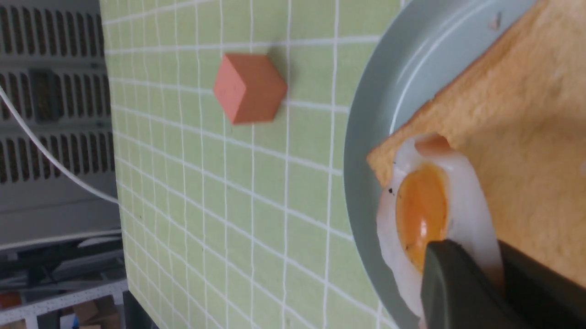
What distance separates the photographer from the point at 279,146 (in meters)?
0.316

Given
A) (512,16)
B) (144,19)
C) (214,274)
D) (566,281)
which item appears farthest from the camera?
(144,19)

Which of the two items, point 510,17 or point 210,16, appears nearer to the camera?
point 510,17

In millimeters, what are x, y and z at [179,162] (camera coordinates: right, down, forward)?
(-139, -10, 473)

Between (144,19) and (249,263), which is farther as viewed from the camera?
(144,19)

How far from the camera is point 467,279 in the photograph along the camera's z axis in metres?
0.090

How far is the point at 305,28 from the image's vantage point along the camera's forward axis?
276mm

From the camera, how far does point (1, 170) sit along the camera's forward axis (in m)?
0.781

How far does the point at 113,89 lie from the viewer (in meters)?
0.636

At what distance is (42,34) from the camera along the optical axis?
76.3 cm

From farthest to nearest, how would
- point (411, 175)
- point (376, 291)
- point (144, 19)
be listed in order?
point (144, 19) → point (376, 291) → point (411, 175)

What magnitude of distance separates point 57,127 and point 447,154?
865mm

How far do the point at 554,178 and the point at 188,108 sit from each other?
0.360 metres

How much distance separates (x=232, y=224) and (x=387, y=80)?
227mm

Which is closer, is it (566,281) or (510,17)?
(566,281)

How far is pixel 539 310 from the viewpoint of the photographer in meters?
0.081

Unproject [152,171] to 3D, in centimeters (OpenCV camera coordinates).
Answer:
(-19.7, -0.1, 54.8)

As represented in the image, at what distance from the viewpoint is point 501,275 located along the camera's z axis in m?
0.092

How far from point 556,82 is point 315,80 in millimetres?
154

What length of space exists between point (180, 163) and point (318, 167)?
239 millimetres

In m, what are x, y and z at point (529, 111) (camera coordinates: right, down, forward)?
(0.084, -0.023, 0.154)

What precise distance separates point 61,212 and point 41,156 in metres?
0.122

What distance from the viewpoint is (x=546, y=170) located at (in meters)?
0.152
